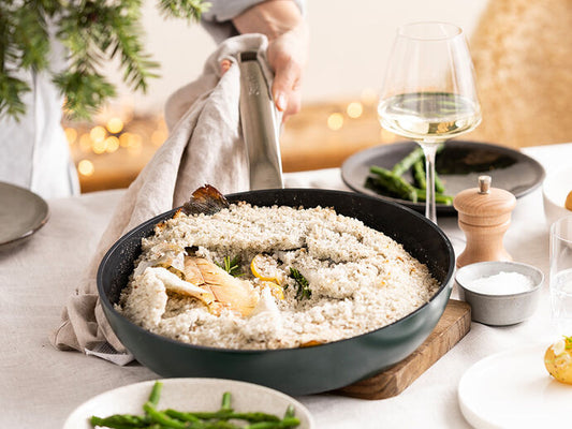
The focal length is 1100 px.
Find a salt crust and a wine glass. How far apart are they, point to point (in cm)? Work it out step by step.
Salt crust: at (296, 241), depth ≈ 90.9 cm
Wine glass: at (429, 91), depth ≈ 98.6 cm
Gap in the image plane ≈ 17.9 cm
Depth gap = 98.6 − 90.9 = 7.7 cm
Distance = √(gap in the image plane² + depth gap²) = √(17.9² + 7.7²) = 19.5 cm
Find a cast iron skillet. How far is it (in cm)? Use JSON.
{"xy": [291, 359], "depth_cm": 76.3}
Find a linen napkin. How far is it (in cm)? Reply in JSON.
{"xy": [170, 182], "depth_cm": 102.2}
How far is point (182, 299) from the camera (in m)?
0.833
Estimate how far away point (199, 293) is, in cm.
82.9
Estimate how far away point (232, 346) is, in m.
0.780
